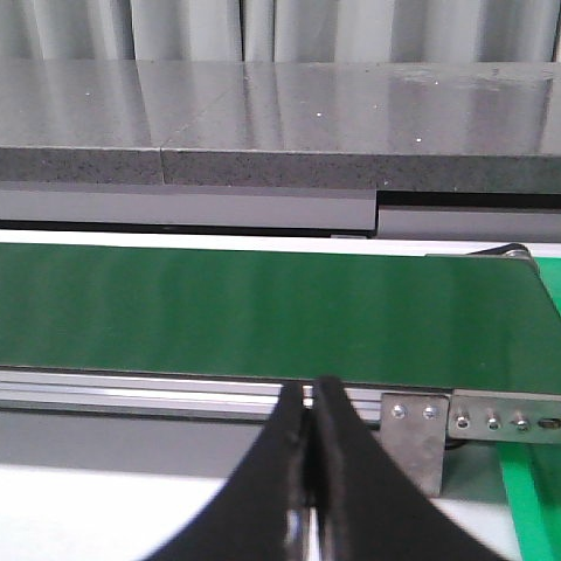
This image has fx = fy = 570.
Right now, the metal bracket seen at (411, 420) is 18.7 centimetres from the gripper tips.
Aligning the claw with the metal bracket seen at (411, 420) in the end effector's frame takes 5.1 centimetres to the right and 10.4 centimetres down.
